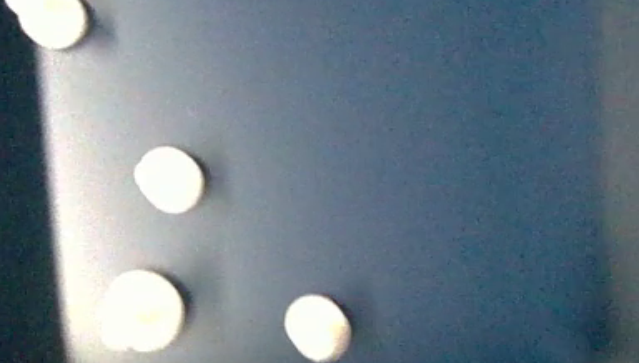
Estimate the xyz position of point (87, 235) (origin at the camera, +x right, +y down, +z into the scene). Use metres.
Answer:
(-0.064, 0.015, 0.204)

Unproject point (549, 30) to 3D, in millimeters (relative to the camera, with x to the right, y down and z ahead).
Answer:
(65, -42, 200)

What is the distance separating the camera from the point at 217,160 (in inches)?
7.99

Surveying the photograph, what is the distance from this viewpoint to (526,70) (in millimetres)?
200

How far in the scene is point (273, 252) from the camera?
0.20 meters

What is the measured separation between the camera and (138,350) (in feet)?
0.67

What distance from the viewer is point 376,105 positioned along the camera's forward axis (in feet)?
0.66

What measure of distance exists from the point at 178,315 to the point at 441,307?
7.4 centimetres

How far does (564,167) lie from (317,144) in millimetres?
71

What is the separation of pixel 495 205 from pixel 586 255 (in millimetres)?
31

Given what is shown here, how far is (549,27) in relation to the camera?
200 mm

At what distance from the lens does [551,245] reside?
19.9 centimetres

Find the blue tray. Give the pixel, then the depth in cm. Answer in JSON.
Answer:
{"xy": [430, 89], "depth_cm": 20.1}

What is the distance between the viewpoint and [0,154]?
20.5cm

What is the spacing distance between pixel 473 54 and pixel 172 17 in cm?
8.4
